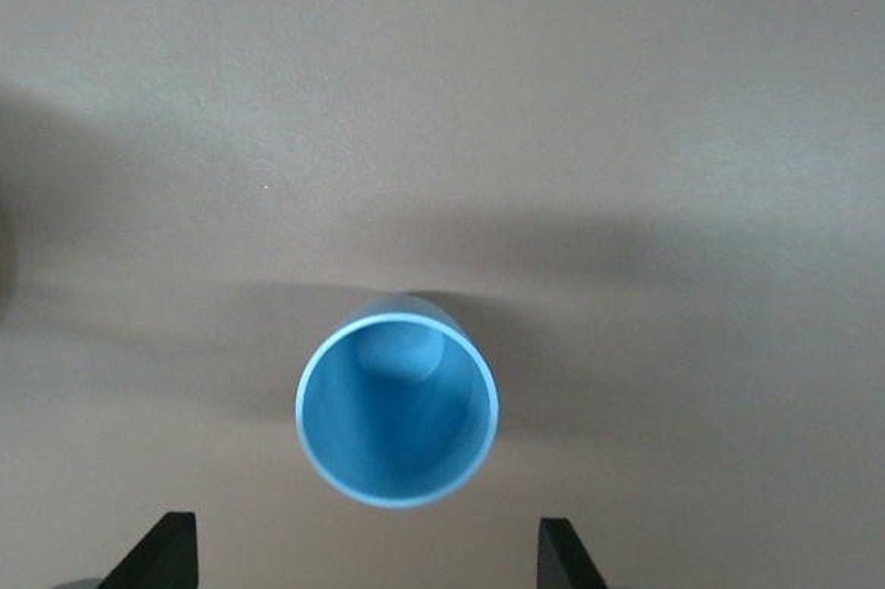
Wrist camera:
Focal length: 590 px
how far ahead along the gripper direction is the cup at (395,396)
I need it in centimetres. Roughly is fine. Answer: About 17 cm.
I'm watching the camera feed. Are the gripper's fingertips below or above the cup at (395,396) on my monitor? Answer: Below.
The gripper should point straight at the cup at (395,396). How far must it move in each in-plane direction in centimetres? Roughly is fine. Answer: 0 cm to the right / 1 cm up.
